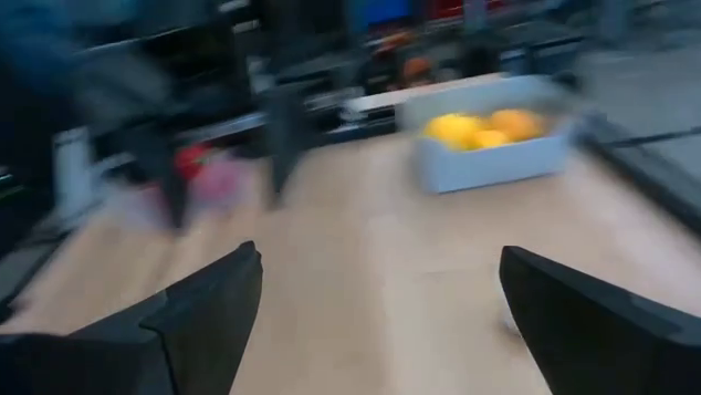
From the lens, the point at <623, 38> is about 300.2 cm away.
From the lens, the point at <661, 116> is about 207.2 cm away.
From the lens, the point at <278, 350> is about 31.1 cm away.
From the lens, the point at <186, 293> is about 7.1 cm away.
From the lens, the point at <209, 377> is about 7.4 cm away.
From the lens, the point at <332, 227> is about 43.7 cm away.
